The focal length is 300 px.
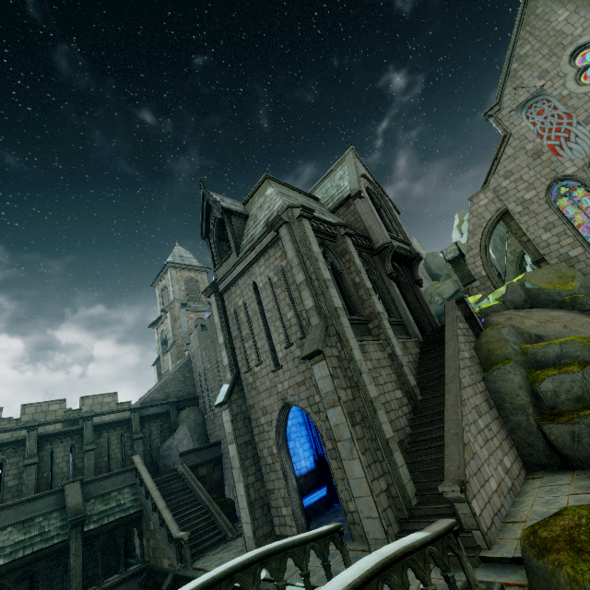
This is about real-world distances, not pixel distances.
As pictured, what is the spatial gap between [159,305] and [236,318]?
83.5ft

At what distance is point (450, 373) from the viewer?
10820mm

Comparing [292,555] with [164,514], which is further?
[164,514]

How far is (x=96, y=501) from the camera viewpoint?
1584cm

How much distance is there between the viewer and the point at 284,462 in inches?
505

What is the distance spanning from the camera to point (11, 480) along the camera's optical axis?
54.5 feet

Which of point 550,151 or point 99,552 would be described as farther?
point 550,151

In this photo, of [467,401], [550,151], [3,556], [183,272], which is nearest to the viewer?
[467,401]

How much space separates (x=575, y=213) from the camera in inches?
1754

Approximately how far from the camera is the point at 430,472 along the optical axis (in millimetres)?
9203

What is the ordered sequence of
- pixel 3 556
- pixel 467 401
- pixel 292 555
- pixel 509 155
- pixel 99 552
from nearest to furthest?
1. pixel 292 555
2. pixel 467 401
3. pixel 3 556
4. pixel 99 552
5. pixel 509 155

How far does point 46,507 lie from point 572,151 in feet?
118

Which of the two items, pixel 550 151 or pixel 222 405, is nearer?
pixel 222 405

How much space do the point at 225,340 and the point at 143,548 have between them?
1182 cm

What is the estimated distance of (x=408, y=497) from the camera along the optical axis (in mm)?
8727

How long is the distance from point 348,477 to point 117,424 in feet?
62.2

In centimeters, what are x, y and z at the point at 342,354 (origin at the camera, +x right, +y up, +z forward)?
(171, -214, 1060)

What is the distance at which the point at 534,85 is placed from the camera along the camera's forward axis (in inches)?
792

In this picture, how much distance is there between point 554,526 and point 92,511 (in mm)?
19476

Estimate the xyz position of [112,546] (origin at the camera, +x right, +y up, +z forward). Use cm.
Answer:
(-1099, -1509, 1772)

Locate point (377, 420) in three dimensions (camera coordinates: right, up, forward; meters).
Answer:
(2.68, -4.09, 9.59)

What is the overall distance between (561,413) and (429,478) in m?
5.39

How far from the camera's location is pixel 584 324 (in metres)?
12.6
